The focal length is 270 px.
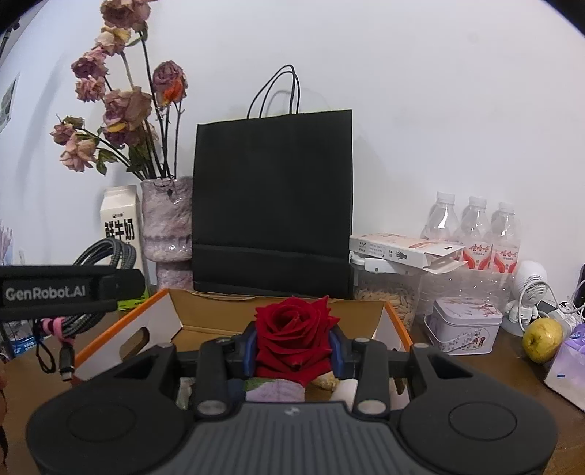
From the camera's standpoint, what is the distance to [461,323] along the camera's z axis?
31.5 centimetres

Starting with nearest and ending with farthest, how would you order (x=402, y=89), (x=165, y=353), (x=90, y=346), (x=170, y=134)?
(x=165, y=353), (x=90, y=346), (x=402, y=89), (x=170, y=134)

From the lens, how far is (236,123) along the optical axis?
363 mm

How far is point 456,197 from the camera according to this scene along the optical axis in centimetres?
39.8

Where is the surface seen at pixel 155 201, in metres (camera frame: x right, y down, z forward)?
(-0.231, -0.104, 0.407)

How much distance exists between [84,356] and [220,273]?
0.831ft

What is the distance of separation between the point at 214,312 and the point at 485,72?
642 millimetres

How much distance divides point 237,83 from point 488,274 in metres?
0.574

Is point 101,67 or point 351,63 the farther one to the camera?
point 351,63

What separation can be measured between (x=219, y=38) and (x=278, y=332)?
615 millimetres

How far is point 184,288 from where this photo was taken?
18.43 inches

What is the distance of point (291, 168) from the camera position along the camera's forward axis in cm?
35.3

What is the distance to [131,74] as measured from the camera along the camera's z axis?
483 millimetres

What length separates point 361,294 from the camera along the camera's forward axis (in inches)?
15.21

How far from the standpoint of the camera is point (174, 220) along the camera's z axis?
0.421 metres

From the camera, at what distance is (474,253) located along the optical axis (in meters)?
0.367

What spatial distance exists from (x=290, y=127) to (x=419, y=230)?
0.275 meters

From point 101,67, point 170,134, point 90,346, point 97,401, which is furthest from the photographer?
point 170,134

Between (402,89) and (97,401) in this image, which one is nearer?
(97,401)

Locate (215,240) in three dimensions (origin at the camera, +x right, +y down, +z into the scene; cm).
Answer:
(-12.1, -3.5, 41.3)

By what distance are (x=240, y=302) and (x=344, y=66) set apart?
17.30 inches

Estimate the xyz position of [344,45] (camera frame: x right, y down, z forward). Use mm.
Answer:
(93, -398, 372)
